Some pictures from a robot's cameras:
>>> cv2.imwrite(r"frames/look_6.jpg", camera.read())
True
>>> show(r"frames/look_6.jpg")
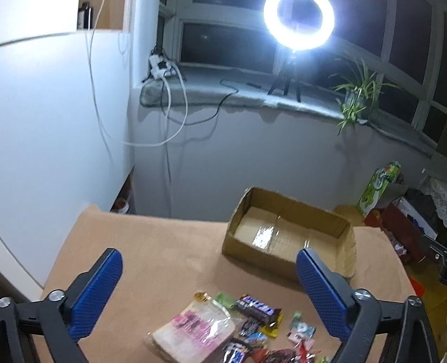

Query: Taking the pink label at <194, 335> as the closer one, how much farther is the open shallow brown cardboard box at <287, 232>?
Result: The difference in camera distance, the open shallow brown cardboard box at <287, 232> minus the pink label at <194, 335>, is 22.9cm.
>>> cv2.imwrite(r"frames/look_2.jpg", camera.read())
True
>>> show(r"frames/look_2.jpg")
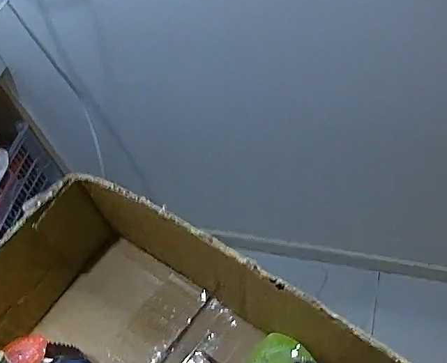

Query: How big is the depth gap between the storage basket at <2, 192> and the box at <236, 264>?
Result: The front-to-back separation from the box at <236, 264> back to the storage basket at <2, 192> is 52.3cm.
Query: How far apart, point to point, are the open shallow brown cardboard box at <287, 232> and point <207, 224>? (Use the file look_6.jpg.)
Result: The segment joining the open shallow brown cardboard box at <287, 232> and point <207, 224> has a length of 18.2cm.
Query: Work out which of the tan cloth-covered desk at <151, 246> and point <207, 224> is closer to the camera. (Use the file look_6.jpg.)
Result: For the tan cloth-covered desk at <151, 246> versus point <207, 224>, closer to the camera is the tan cloth-covered desk at <151, 246>.
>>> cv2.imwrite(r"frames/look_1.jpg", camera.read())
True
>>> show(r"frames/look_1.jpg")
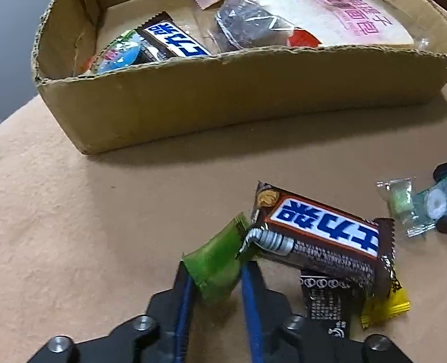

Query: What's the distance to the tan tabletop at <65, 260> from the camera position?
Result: The camera's distance to the tan tabletop at <65, 260> comes out to 12.0cm.
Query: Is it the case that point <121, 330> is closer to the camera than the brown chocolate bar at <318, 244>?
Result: Yes.
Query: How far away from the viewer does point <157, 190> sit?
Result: The image puts point <157, 190> at a depth of 13.7cm.
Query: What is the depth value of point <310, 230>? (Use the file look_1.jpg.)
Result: Seen from the camera, point <310, 230> lies at a depth of 11.0cm.
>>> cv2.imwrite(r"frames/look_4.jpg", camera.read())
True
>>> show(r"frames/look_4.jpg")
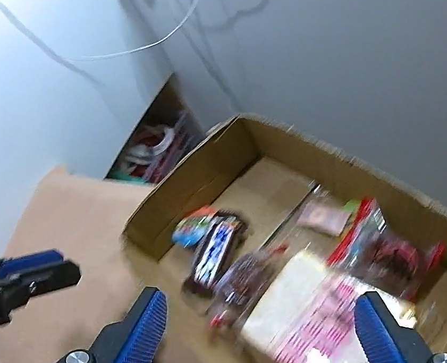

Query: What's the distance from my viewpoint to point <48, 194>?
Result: The scene depth at point <48, 194> is 47.4cm.
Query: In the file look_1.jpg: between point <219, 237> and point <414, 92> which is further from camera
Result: Seen from the camera, of point <219, 237> and point <414, 92> the further one is point <414, 92>.
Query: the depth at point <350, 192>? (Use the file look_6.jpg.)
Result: The range from the camera to point <350, 192> is 94.5cm.
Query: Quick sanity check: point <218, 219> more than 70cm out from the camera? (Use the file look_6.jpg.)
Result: Yes.
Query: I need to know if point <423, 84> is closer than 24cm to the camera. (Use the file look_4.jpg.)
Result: No.
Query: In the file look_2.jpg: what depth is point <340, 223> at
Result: The scene depth at point <340, 223> is 82.1cm.
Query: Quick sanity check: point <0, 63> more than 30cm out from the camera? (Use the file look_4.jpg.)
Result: Yes.
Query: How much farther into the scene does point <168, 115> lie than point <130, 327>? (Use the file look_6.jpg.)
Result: Relative to the camera, point <168, 115> is deeper than point <130, 327> by 46.4cm.
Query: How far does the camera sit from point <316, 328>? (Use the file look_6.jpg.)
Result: From the lens, point <316, 328> is about 28.1cm away.
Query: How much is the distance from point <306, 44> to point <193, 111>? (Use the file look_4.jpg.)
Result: The distance separating point <306, 44> and point <193, 111> is roughly 41.3cm.
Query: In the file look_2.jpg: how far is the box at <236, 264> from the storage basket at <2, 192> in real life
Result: Measured in 3D, the distance from the storage basket at <2, 192> to the box at <236, 264> is 65.7cm.
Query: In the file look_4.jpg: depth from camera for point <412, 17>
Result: The image puts point <412, 17> at a depth of 42.4cm.
